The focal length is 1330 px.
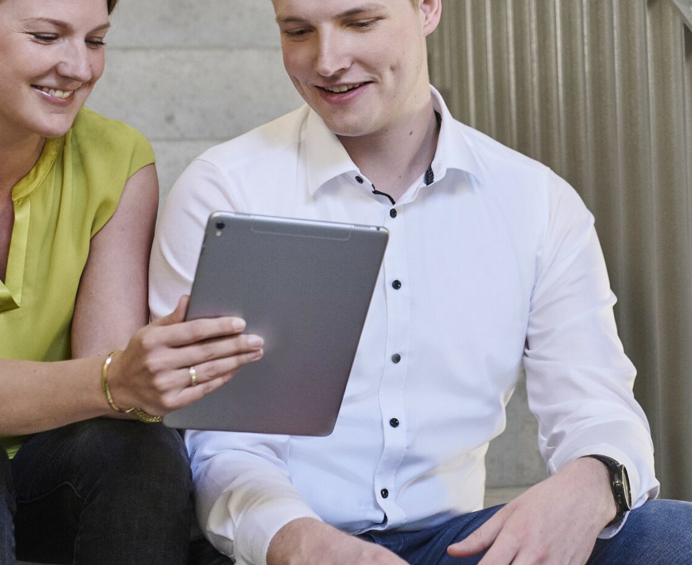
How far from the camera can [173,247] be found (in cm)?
138

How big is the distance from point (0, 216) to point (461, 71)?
0.96m

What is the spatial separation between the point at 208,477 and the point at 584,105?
757mm

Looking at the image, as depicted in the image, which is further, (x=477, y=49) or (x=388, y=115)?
(x=477, y=49)

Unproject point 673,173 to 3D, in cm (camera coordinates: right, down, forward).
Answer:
(38, -13, 154)

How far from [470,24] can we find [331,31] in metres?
0.81

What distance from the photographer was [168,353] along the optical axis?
3.58ft

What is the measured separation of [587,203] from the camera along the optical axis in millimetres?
1734

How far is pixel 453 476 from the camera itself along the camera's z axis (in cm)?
141

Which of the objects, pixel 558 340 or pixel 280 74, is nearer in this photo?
pixel 558 340

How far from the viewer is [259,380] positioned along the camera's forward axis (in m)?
1.16

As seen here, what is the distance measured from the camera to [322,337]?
3.75 feet

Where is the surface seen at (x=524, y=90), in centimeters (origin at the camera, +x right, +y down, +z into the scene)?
(26, -28, 194)

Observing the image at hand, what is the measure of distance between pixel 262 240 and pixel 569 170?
0.84 meters

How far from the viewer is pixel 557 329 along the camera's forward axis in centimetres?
141

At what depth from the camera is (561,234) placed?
144 cm

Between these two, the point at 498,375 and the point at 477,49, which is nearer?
the point at 498,375

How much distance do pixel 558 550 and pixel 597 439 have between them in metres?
0.15

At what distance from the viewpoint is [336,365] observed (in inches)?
46.3

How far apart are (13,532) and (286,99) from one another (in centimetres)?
139

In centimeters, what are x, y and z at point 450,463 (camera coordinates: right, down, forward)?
(11, 19, 141)
